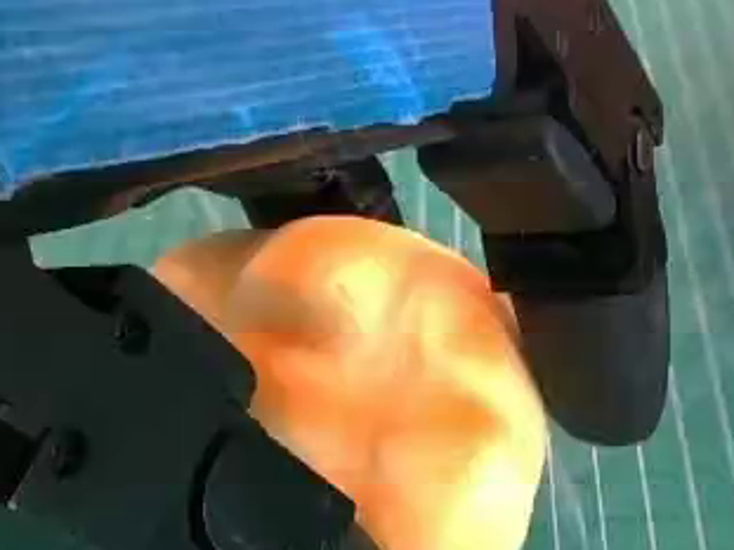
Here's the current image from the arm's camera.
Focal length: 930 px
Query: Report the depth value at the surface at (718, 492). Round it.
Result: It's roughly 18 centimeters from the lens.
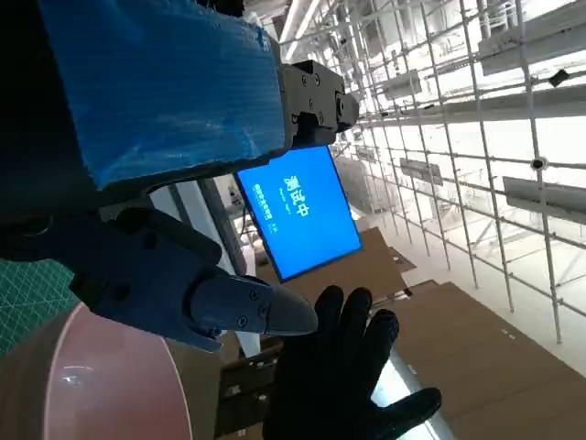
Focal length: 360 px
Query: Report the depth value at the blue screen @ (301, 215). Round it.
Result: It's roughly 128 centimeters from the lens.
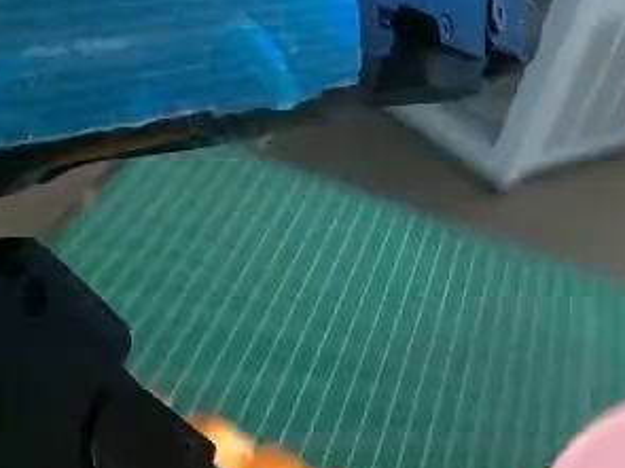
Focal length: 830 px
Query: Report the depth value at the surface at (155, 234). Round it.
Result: It's roughly 41 centimeters from the lens.
